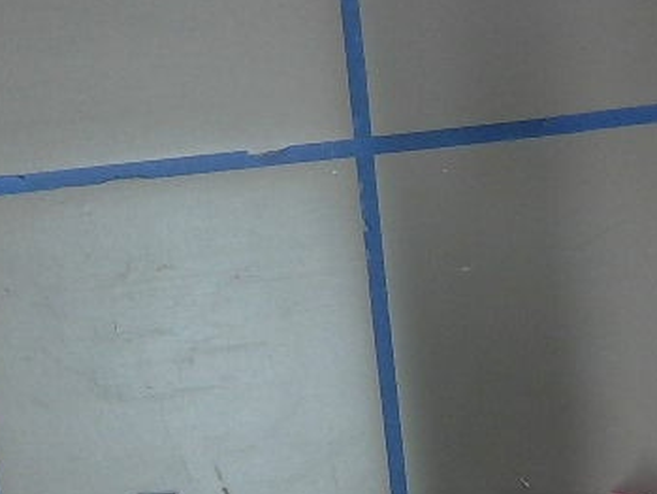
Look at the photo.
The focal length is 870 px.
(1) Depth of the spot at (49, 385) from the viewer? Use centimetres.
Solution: 49.8 centimetres
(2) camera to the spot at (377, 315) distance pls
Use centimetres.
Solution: 48.7 centimetres
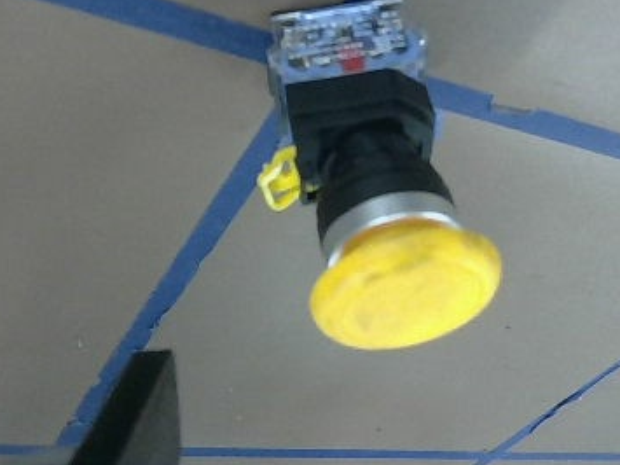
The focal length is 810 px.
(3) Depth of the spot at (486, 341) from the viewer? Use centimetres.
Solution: 32.2 centimetres
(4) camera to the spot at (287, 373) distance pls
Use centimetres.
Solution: 31.2 centimetres
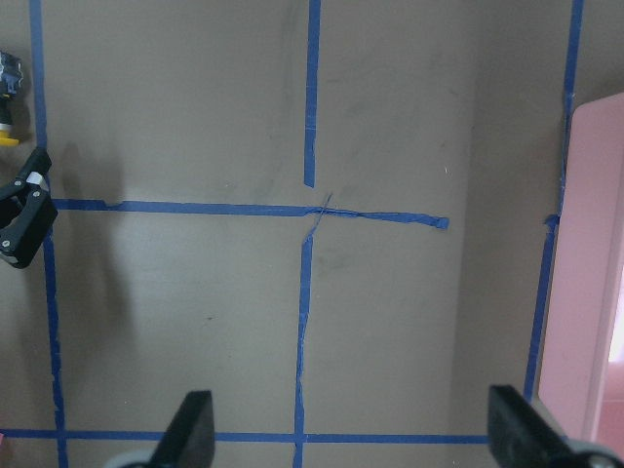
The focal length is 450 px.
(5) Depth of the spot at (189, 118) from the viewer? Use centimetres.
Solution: 41.2 centimetres
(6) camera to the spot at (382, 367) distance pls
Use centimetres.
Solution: 46.2 centimetres
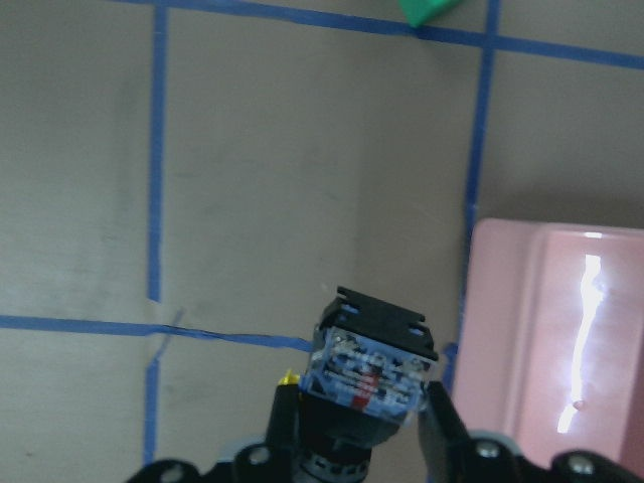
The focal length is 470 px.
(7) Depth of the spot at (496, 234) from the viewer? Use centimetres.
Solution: 32.7 centimetres
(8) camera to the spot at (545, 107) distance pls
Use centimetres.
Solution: 35.9 centimetres
